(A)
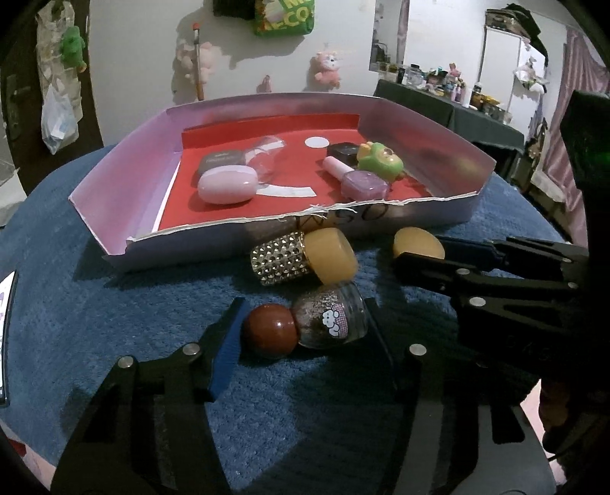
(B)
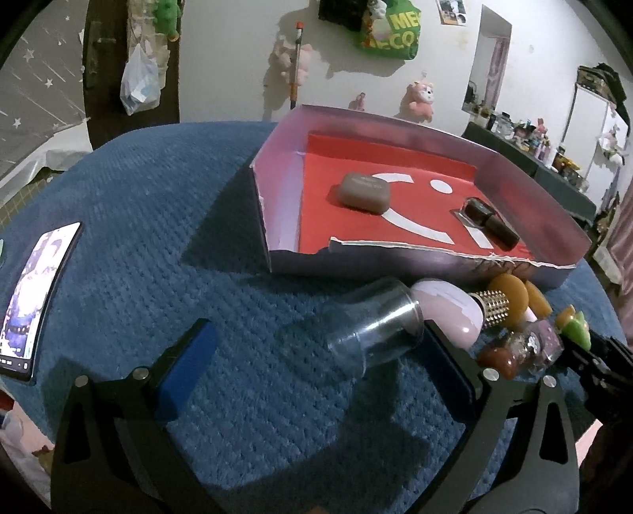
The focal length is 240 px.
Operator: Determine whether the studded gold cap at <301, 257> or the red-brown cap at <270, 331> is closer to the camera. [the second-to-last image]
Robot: The red-brown cap is closer to the camera.
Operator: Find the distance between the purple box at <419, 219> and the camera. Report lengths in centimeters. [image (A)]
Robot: Roughly 16.1 cm.
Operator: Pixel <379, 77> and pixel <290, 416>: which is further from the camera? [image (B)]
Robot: I'd go with pixel <379, 77>.
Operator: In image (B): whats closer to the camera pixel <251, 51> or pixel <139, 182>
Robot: Looks like pixel <139, 182>.
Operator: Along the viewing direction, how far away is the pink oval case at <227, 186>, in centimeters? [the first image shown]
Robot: It's 17.7 cm away.
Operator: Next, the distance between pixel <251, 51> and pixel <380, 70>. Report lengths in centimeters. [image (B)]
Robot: Roughly 72.9 cm in a straight line.
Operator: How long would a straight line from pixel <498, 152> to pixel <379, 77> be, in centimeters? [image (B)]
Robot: Best guess: 81.2 cm.
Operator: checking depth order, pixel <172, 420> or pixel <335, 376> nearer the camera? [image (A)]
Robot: Pixel <172, 420> is closer.
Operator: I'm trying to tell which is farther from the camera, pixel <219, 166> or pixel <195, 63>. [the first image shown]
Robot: That would be pixel <195, 63>.
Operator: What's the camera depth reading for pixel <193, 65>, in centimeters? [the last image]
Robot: Close to 95.1 cm.
